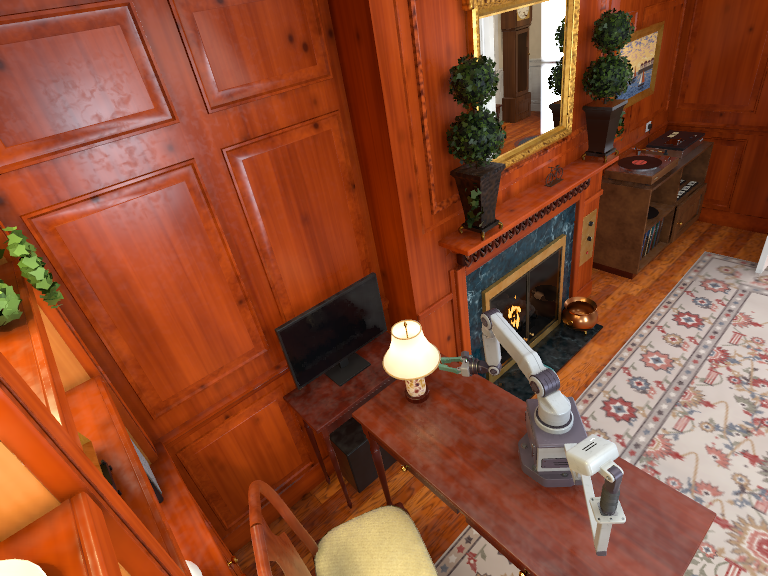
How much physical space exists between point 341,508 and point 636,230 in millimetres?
2902

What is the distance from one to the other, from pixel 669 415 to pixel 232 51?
2.85 m

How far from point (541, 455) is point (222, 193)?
1.46 m

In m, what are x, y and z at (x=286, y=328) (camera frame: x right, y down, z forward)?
(-0.420, 0.174, 1.928)

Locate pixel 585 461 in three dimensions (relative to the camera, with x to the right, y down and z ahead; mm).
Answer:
(423, 365, 940)

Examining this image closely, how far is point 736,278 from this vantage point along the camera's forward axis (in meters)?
3.49

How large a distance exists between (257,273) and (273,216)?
0.25 metres

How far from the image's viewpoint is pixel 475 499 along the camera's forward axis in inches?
61.35

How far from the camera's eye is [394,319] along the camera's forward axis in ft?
8.15

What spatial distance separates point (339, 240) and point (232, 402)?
0.87m

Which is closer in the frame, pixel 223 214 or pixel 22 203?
pixel 22 203

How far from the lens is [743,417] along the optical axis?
2.49 metres

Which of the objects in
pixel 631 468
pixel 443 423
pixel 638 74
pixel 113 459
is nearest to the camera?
pixel 113 459

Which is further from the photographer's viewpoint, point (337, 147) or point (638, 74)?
point (638, 74)

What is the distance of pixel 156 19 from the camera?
1.38 m

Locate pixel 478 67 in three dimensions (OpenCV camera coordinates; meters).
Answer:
(0.366, -0.855, 1.736)

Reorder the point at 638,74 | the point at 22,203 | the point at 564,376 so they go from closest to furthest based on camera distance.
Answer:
the point at 22,203 < the point at 564,376 < the point at 638,74

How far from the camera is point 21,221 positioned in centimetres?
132.4

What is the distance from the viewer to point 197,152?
1.58 metres

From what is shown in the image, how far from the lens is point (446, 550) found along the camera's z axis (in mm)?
2157

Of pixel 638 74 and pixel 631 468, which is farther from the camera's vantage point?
pixel 638 74

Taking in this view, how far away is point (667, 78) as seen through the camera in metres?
3.81

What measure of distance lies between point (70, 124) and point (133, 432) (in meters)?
1.07
